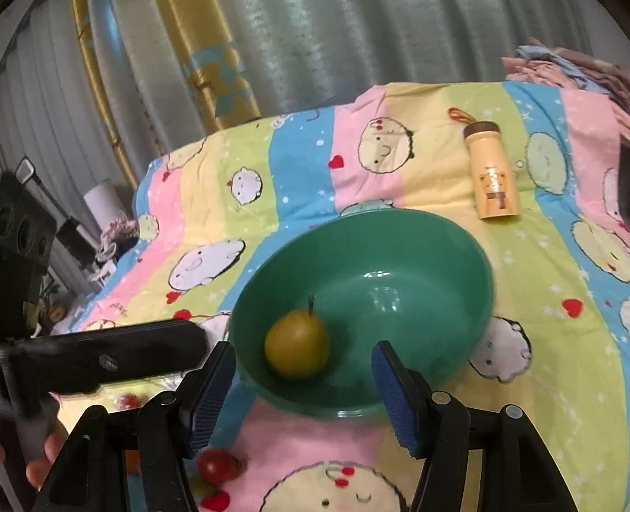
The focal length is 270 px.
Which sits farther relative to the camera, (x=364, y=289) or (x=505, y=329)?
(x=364, y=289)

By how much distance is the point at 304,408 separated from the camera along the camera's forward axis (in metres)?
0.127

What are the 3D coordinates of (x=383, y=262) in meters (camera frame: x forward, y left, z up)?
(0.283, -0.074, -0.007)

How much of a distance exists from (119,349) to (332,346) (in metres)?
0.202

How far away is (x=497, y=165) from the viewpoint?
0.291m

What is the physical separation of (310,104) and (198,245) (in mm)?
587

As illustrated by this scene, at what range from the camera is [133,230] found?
76.6 centimetres

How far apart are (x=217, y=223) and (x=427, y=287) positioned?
46.2 cm

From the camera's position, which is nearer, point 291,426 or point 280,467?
point 280,467

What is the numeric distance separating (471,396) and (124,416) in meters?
0.216

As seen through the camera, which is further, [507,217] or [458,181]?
[458,181]

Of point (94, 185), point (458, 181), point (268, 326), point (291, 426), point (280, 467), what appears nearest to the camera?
point (280, 467)

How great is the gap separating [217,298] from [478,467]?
0.370 meters

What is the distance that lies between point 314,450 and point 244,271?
291 mm

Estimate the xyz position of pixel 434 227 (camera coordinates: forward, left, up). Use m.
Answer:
(0.230, -0.110, 0.028)

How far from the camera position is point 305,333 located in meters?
0.205

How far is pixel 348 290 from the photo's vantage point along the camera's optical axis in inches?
11.48

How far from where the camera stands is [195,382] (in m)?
0.077

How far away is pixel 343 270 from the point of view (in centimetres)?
29.7

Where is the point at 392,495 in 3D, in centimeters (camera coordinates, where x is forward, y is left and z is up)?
(11.8, -5.4, -15.7)

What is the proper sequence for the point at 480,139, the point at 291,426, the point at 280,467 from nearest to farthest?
1. the point at 280,467
2. the point at 291,426
3. the point at 480,139

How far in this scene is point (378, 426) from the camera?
6.59 inches

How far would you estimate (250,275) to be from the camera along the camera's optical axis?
1.289 ft
